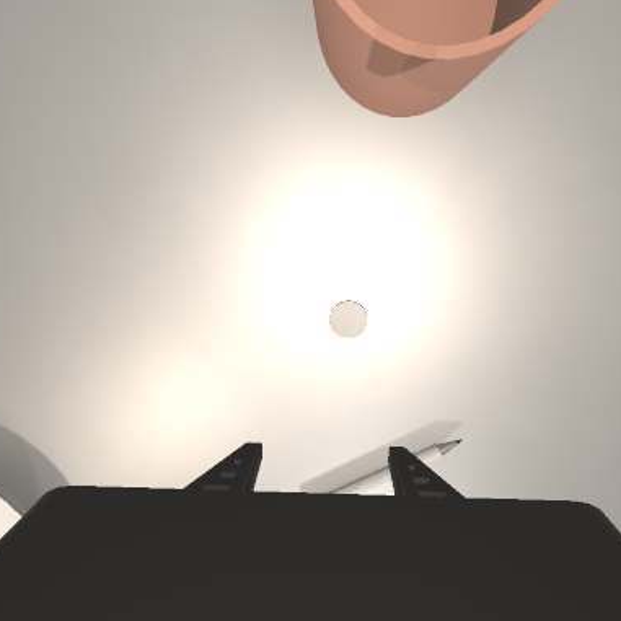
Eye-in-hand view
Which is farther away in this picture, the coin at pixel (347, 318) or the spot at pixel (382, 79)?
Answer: the coin at pixel (347, 318)
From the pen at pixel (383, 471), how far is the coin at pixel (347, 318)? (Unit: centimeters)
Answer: ~10.2 cm
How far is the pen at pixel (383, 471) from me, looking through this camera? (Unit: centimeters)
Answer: ~23.8 cm
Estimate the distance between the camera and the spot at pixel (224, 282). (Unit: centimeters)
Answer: ~22.3 cm
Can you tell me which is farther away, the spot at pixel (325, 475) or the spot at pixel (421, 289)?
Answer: the spot at pixel (325, 475)
